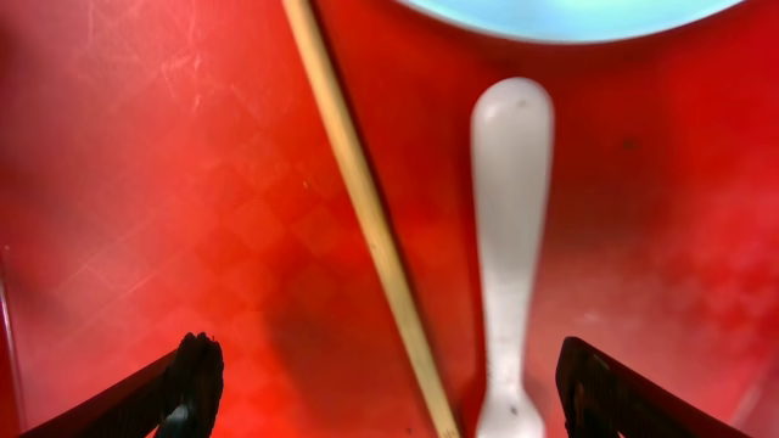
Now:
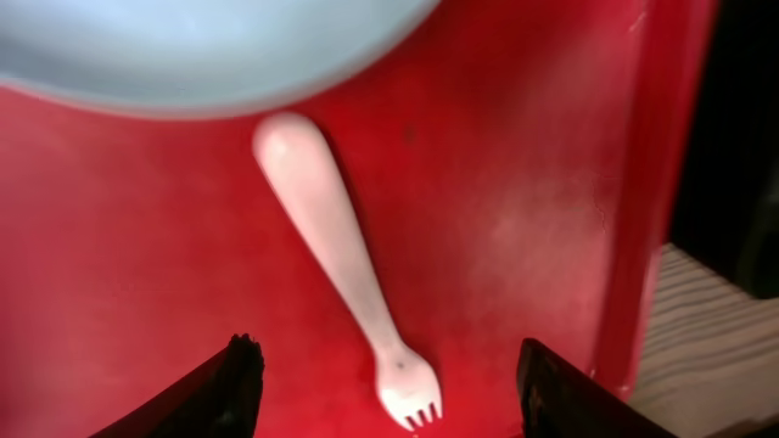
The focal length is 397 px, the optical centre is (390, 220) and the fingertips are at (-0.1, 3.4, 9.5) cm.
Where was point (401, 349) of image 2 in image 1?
[518, 394]
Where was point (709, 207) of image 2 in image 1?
out of view
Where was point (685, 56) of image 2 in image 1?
out of view
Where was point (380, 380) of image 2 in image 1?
[480, 418]
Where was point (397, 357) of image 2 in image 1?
[512, 400]
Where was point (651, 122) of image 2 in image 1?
out of view
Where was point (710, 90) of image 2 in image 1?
out of view
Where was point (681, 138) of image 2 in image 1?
out of view
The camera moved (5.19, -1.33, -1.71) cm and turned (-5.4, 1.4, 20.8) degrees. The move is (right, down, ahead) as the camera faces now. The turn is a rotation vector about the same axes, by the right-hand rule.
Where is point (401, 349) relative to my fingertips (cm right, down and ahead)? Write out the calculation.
Match in image 1: (518, 394)
Lens distortion: small
Without the rotation = (518, 394) rotated by (5.4, -1.4, -20.8) degrees = (549, 298)
Parallax in x = 549 - 401 = 148 px
Pixels from centre = 549 - 390 = 159 px
Depth = (focal length × move right - pixels from centre × move ahead) / parallax = (397 × 5.19 - 159 × (-1.71)) / 148 = (2060.43 - (-271.89)) / 148 = 2332.32 / 148 = 15.8 cm
Right of the camera = (x - centre x) × depth / focal length = (401 - 390) × 15.8 / 397 = 0.4 cm
Down from the camera = (y - centre y) × depth / focal length = (349 - 220) × 15.8 / 397 = 5.1 cm
Offset = (right, down, depth) - fingertips = (0.4, 5.1, 15.8) - (-0.1, 3.4, 9.5) = (0.5, 1.7, 6.3) cm
Between the fingers? no
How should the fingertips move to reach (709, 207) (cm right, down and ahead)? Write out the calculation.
Match in image 1: out of view, so can't triangulate
Depth by eye ≈ 16.3 cm
Right of the camera ≈ 13.3 cm
Down from the camera ≈ -0.6 cm
Offset = (right, down, depth) - fingertips = (13.3, -0.6, 16.3) - (-0.1, 3.4, 9.5) = (13.4, -4.0, 6.8) cm
Between the fingers? no
